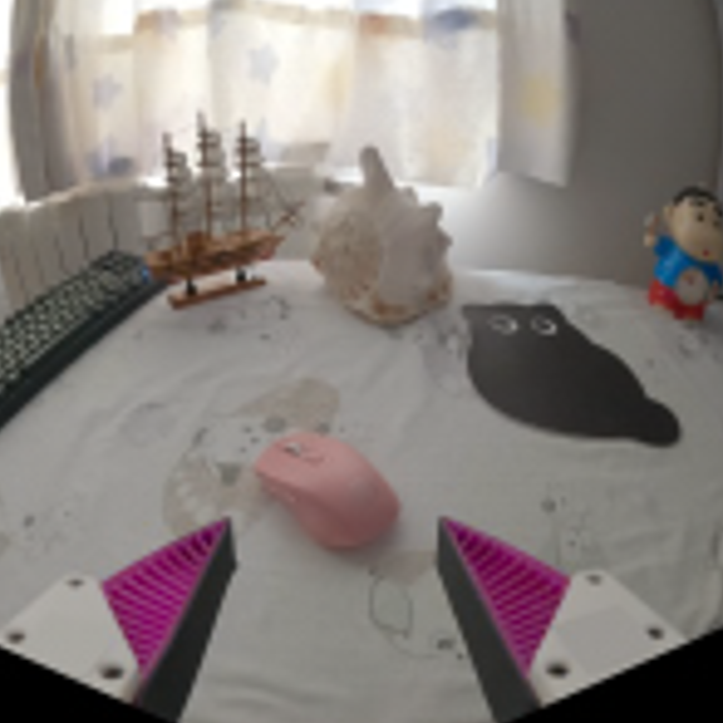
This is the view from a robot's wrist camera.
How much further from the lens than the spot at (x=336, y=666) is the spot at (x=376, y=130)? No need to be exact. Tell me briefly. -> About 0.47 metres further away.
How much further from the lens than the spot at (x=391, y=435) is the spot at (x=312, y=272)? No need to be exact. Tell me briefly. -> About 0.26 metres further away.
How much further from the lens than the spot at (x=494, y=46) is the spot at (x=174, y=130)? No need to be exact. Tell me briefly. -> About 0.14 metres further away.
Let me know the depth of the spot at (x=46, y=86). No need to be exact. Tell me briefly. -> The spot at (x=46, y=86) sits about 0.50 metres away.
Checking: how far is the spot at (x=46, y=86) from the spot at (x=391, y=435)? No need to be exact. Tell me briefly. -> Around 0.85 metres, point to point.
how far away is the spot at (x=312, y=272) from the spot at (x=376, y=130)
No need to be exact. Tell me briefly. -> Looks like 0.29 metres.
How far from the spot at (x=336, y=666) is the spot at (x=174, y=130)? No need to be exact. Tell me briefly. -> Best guess: 0.85 metres.
